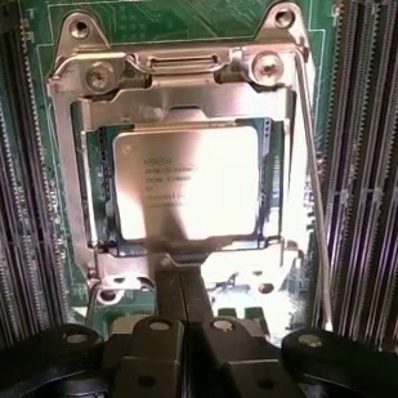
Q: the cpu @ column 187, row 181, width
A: About 4.5 centimeters
